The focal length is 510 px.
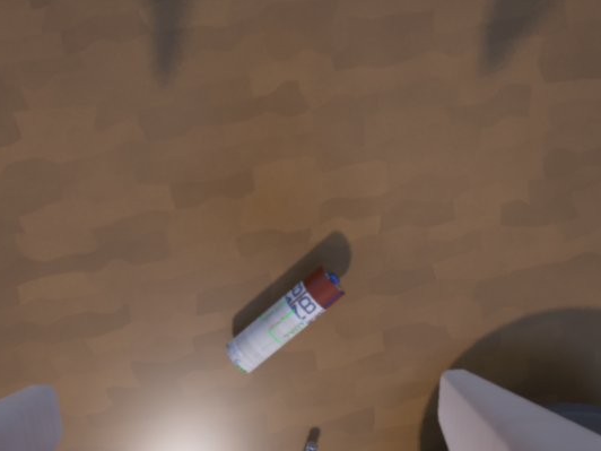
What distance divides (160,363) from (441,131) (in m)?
0.144

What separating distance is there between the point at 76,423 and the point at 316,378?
0.104 meters

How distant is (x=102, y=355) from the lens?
0.206 m

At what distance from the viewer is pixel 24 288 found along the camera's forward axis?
19.8 centimetres

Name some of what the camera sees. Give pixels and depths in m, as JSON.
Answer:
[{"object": "battery", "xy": [285, 319], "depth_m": 0.191}]

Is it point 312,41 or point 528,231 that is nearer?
point 312,41

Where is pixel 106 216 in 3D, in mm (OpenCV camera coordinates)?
(-73, -3, 192)

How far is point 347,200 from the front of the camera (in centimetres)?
19.4

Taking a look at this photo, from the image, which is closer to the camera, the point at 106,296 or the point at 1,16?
the point at 1,16

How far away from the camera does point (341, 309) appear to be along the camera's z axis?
0.675 feet

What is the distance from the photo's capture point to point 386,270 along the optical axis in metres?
0.202

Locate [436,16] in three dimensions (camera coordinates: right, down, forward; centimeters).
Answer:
(4.7, -7.3, 17.9)

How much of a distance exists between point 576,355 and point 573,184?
0.074 metres

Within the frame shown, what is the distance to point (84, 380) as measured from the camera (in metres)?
0.209

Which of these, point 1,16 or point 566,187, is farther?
point 566,187

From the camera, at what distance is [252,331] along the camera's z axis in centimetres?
19.4

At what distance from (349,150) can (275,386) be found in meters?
0.103

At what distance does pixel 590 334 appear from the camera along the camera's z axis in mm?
213
